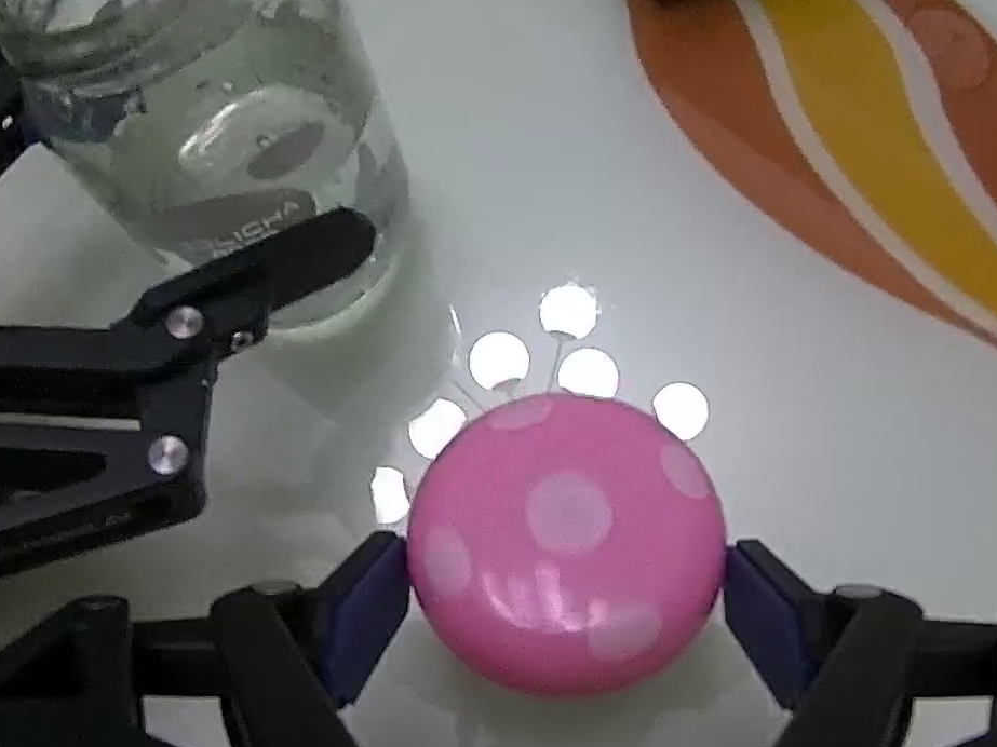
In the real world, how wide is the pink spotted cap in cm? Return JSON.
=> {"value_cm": 5.5}
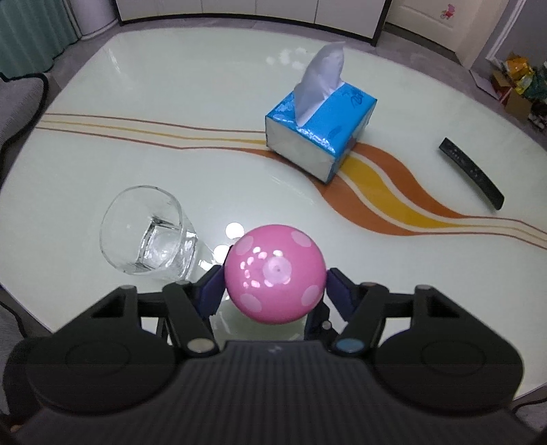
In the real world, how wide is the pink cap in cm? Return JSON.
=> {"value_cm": 5.5}
